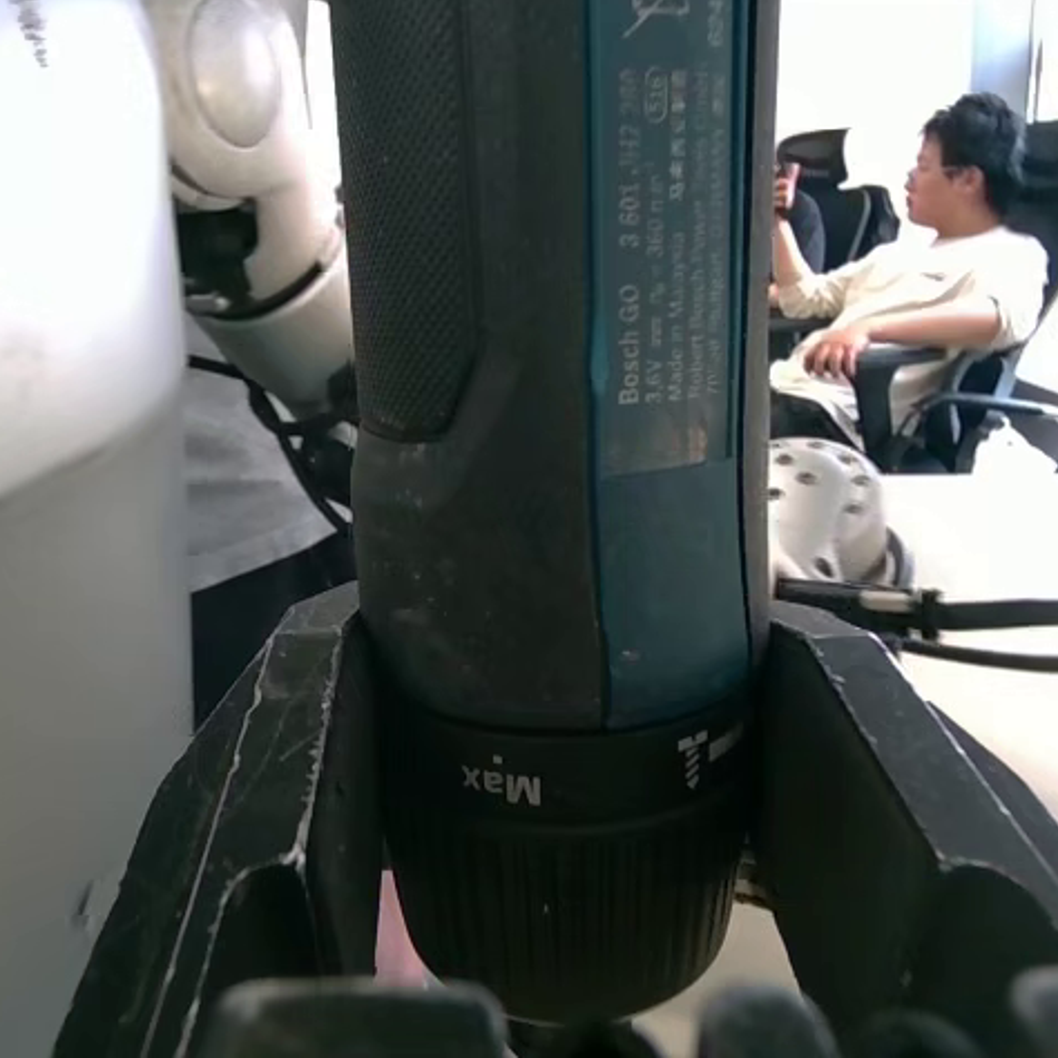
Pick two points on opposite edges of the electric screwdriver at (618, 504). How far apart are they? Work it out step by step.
Actual size ~ 3.5 cm
Edge pixels: (353, 504), (764, 504)
Size in the image = 764 - 353 = 411 px
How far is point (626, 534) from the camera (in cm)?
6.9
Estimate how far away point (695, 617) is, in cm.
7.3
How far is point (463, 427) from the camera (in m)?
0.068
